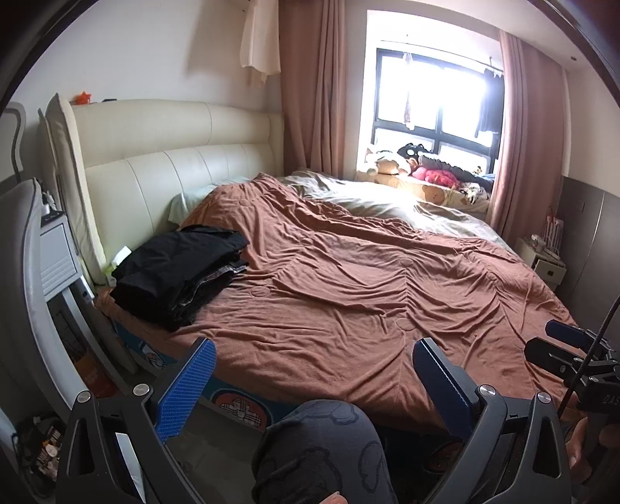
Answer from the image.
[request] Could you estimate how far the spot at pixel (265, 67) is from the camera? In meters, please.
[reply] about 1.162 meters
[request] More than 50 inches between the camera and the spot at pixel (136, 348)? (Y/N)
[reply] N
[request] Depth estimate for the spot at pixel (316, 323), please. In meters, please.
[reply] about 0.559 meters
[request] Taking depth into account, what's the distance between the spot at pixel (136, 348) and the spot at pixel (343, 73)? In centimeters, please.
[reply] about 212.1 centimeters
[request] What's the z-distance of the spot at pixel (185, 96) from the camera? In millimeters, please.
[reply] about 901 millimeters
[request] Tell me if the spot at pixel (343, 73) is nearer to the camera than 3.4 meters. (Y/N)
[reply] Y
